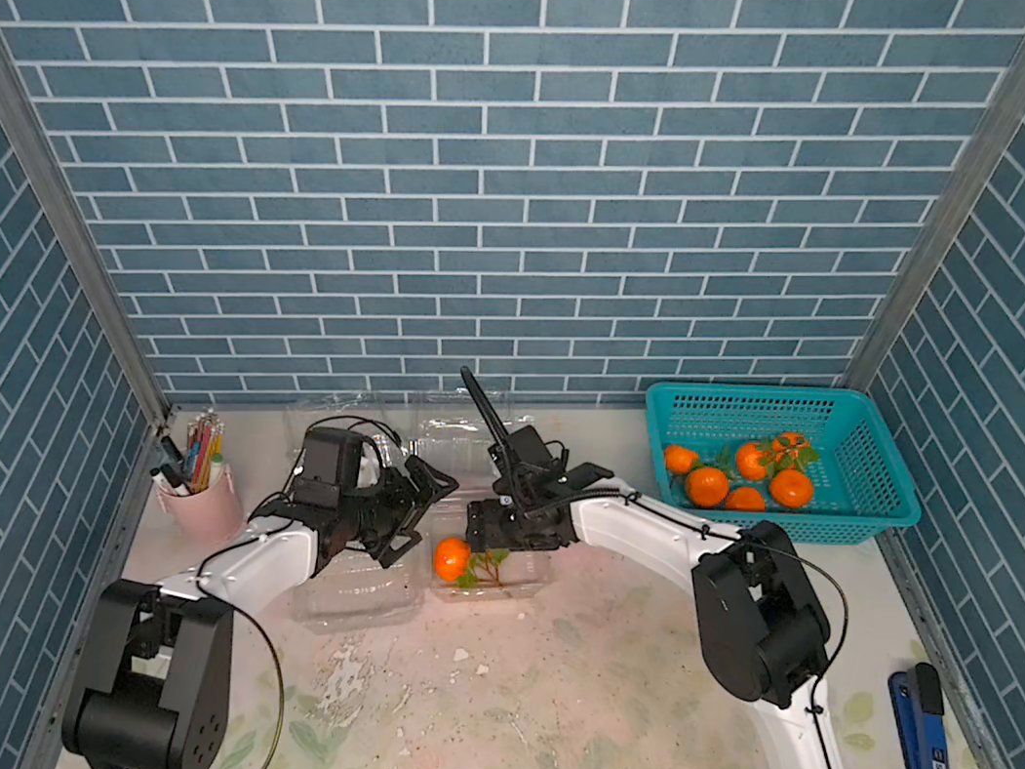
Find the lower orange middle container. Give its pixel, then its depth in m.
(792, 442), 1.104 m
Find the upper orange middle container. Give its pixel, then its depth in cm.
(750, 456), 109.6 cm
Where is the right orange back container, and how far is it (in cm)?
(790, 488), 107.9 cm
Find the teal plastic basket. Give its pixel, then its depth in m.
(860, 492), 1.084 m
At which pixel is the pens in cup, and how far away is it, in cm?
(186, 470), 100.5 cm
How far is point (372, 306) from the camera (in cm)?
111.4
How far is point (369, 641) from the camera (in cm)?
95.8
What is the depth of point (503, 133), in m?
0.906
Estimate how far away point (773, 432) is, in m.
1.163
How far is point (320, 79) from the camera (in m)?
0.859
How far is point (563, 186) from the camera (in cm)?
96.1
